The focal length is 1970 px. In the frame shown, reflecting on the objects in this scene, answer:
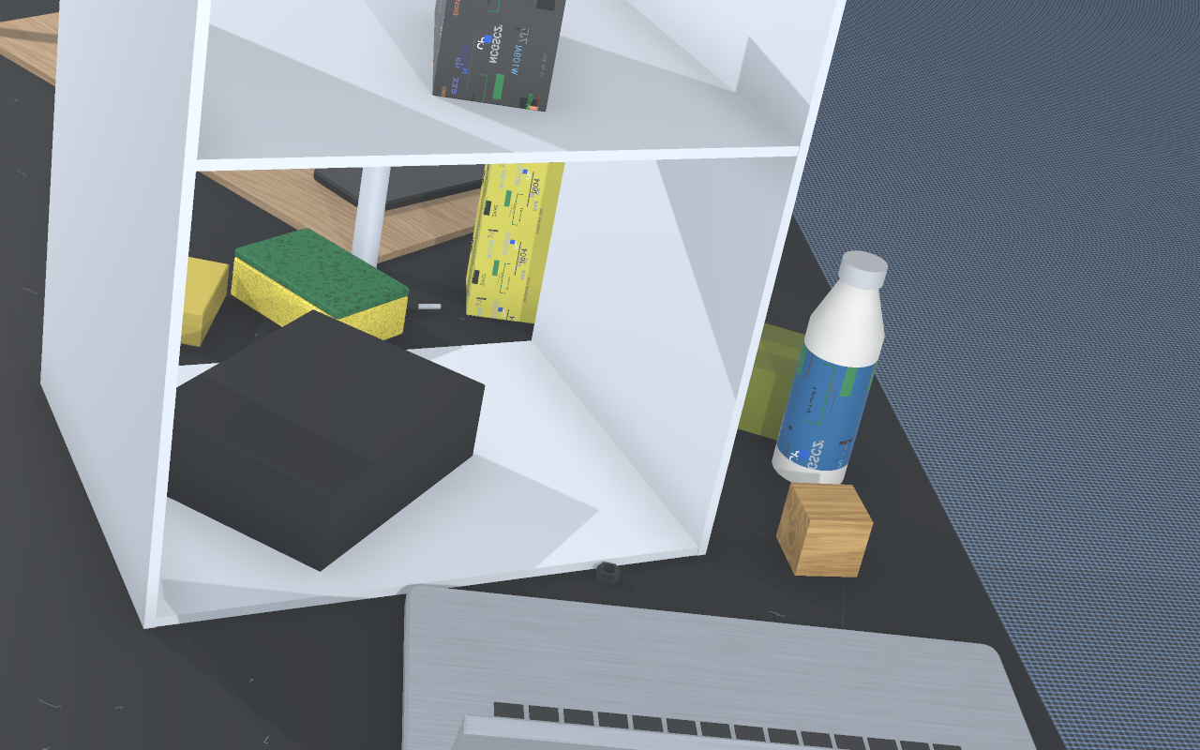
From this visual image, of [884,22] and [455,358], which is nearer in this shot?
[455,358]

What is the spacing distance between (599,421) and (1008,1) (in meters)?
4.53

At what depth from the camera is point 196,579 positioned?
111.2cm

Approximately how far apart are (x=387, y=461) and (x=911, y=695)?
33.4cm

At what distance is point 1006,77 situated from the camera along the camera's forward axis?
499.4 cm

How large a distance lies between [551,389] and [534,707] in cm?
35.6

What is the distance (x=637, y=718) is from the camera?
106.6cm

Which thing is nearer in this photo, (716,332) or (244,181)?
(716,332)

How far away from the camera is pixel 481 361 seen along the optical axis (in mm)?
1389

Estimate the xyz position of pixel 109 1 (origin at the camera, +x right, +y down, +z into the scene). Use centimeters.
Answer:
(-26.0, -19.8, 104.4)

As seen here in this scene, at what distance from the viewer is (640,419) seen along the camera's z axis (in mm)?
1290

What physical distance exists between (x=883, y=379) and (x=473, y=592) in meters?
2.37

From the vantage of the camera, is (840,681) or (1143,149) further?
(1143,149)

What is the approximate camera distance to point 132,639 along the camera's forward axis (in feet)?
3.50

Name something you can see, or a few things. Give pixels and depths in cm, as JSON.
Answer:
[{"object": "block", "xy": [824, 530], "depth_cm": 122.4}, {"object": "nut", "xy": [607, 573], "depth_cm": 119.0}]

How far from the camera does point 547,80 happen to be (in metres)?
1.07

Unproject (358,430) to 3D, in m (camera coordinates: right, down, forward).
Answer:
(-0.144, 0.033, 1.175)

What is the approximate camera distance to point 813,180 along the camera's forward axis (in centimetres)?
416.8
